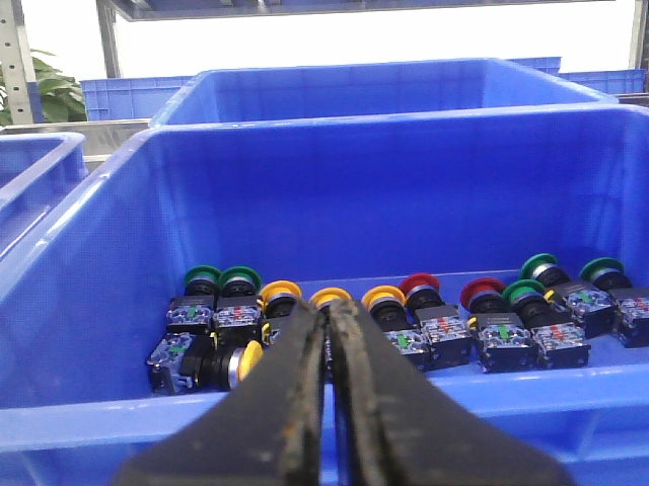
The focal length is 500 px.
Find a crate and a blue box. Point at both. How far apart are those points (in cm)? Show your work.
Crate: at (280, 93), depth ≈ 69.6 cm
Blue box: at (359, 203), depth ≈ 44.8 cm
Difference in the image plane ≈ 18.7 cm
Depth difference = 69.6 − 44.8 = 24.8 cm
Total distance = √(difference in the image plane² + depth difference²) = √(18.7² + 24.8²) = 31.1 cm
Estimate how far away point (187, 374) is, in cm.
34.7
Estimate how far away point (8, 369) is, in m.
0.20
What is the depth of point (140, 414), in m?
0.15
